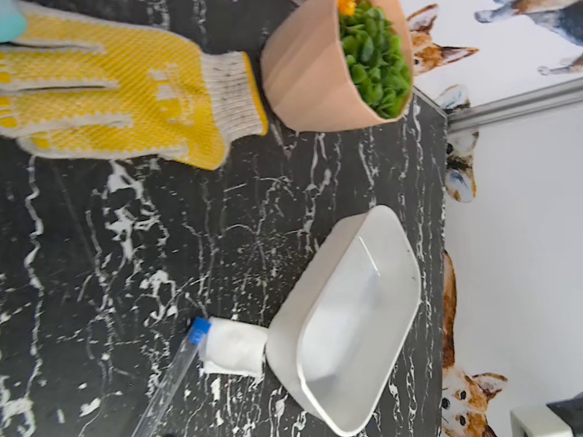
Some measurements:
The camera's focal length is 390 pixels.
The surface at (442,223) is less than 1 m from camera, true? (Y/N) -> Y
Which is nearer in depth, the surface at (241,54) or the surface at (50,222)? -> surface at (50,222)
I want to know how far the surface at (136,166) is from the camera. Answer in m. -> 0.340
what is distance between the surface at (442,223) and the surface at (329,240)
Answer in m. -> 0.359
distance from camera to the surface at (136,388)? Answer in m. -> 0.320
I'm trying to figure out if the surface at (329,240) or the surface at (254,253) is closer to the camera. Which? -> surface at (254,253)
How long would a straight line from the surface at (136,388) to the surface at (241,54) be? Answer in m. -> 0.311
